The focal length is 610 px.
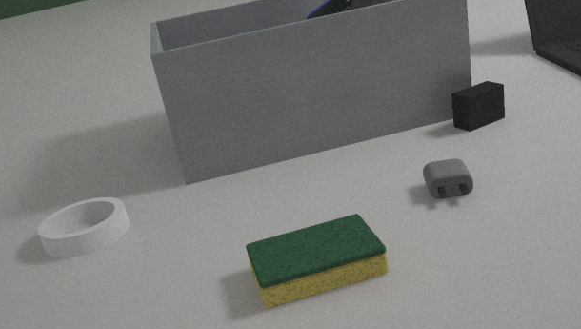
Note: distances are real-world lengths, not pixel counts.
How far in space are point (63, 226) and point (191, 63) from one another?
0.244 meters

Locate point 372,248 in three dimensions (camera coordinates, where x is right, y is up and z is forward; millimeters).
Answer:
(69, -70, 508)

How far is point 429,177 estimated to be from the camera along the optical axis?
62.5 centimetres

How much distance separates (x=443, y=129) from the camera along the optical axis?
0.799m

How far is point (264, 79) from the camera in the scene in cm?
75.4

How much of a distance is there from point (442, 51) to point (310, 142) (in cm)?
20.7

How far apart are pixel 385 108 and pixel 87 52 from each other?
1403 mm

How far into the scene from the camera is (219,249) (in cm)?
60.8

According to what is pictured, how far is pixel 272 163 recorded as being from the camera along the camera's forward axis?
2.605 ft

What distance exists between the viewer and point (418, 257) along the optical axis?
530 millimetres

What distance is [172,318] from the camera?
1.682ft

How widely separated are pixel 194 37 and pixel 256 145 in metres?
0.311

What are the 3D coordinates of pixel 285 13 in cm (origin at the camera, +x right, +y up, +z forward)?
(-0.9, 25.2, 102.2)

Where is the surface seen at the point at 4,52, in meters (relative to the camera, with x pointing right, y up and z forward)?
(-1.076, 0.419, 2.299)

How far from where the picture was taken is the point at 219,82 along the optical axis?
0.743 metres

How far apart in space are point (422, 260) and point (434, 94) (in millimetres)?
343

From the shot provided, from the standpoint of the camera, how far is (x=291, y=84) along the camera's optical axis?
0.763 m
